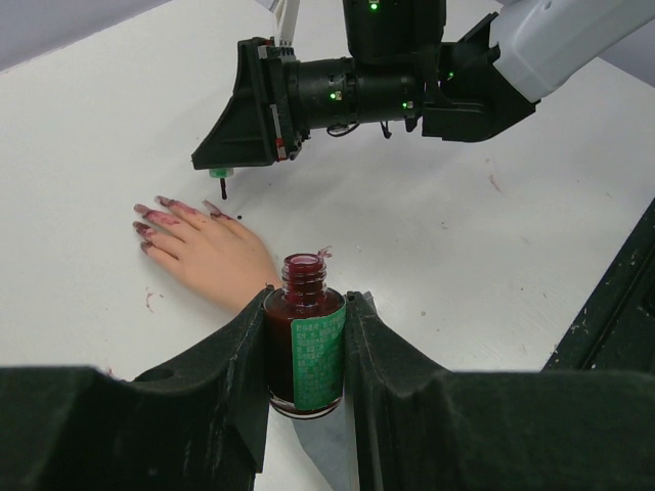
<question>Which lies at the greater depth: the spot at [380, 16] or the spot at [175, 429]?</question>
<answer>The spot at [380, 16]</answer>
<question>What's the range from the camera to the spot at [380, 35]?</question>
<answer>~11.0 inches</answer>
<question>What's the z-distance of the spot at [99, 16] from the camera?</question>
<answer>~22.1 inches</answer>
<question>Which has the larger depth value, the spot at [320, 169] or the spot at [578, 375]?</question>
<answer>The spot at [320, 169]</answer>
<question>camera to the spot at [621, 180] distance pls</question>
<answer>~19.8 inches</answer>
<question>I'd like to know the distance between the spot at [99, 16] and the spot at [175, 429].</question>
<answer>~27.2 inches</answer>
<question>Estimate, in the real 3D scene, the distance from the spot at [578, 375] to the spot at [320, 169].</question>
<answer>~17.9 inches</answer>
